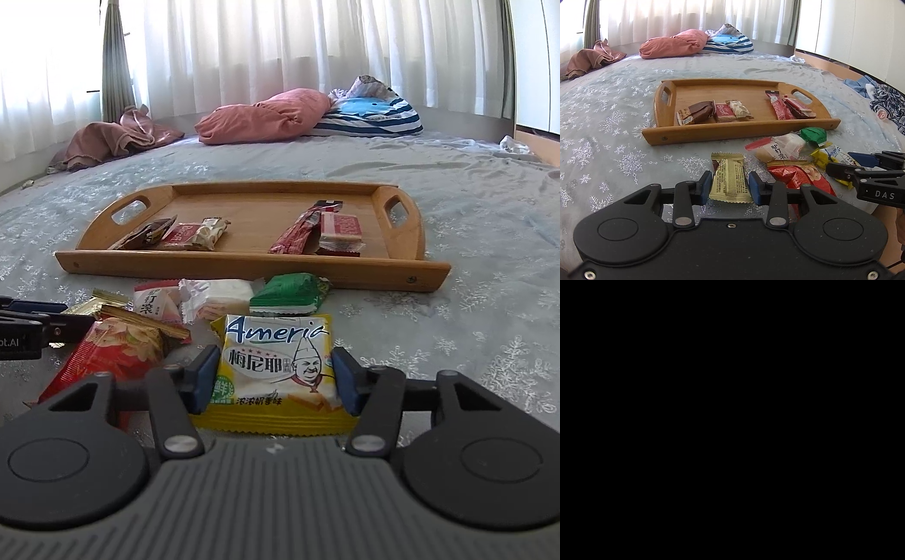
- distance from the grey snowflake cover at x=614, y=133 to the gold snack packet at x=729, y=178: 20.7cm
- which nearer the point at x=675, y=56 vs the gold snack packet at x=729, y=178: the gold snack packet at x=729, y=178
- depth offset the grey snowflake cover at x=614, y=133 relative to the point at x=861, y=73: -64.5cm
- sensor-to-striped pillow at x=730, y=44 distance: 123.4cm
